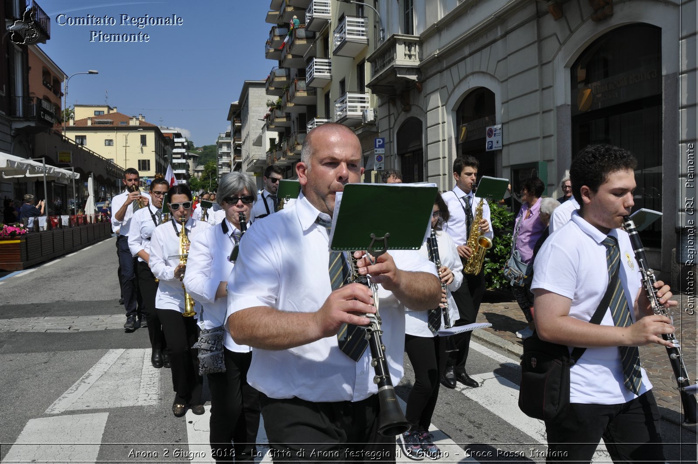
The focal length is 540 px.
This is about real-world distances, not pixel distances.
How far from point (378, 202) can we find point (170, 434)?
3.45 meters

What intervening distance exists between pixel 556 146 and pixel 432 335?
9.09 metres

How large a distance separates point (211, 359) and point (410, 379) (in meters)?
2.67

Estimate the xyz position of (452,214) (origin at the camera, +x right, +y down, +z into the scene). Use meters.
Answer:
(1.10, -0.19, 5.80)

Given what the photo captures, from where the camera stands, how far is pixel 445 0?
16.6 metres

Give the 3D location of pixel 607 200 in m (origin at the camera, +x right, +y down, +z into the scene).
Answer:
(1.19, -0.15, 2.51)

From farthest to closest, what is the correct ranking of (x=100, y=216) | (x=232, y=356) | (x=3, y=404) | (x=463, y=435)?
1. (x=100, y=216)
2. (x=3, y=404)
3. (x=463, y=435)
4. (x=232, y=356)

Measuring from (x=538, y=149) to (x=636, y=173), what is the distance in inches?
109

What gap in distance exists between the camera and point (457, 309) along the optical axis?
5207mm

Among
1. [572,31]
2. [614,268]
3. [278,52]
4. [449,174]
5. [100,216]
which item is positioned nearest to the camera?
[614,268]

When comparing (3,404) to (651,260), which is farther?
(651,260)

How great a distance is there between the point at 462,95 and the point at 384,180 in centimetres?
1111

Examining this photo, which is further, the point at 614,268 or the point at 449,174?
the point at 449,174

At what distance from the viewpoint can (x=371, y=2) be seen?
77.9 ft

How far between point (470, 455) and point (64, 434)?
10.4 feet

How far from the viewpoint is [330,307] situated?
72.7 inches

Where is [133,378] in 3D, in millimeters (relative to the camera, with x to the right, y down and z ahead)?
(-2311, 1568, 5836)

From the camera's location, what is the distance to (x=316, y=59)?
31.2 m

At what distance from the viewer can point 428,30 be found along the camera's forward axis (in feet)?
57.0

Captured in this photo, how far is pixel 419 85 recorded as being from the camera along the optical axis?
18516mm

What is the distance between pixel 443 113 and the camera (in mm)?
17016

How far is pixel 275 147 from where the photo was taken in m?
45.8
